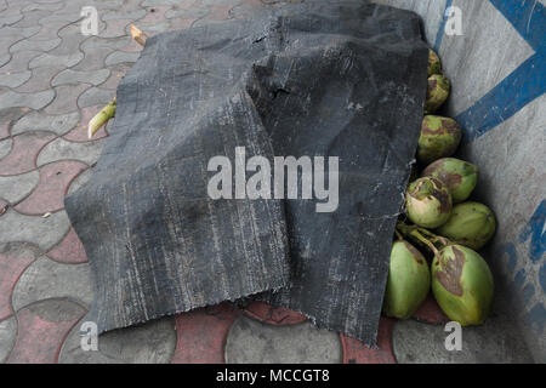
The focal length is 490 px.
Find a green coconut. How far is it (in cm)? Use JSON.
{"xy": [462, 285], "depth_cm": 122.1}
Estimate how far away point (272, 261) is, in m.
1.277
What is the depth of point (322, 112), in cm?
153.6
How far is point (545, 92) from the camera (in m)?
1.211
